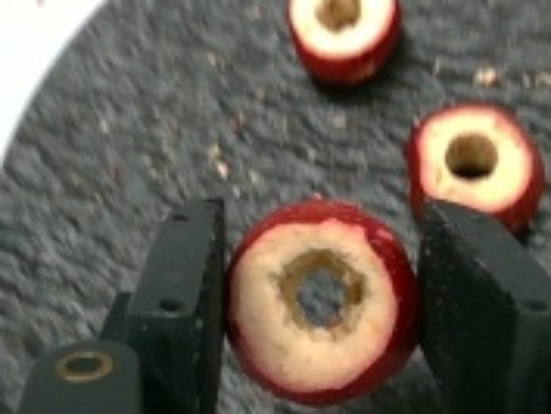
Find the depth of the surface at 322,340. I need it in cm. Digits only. 9.8
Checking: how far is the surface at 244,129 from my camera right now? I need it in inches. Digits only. 7.3
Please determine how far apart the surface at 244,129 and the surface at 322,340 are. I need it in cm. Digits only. 9.7
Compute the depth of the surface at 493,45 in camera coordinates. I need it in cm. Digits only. 17.2
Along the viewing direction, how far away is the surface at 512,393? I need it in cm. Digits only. 7.3
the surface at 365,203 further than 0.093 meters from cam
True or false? True
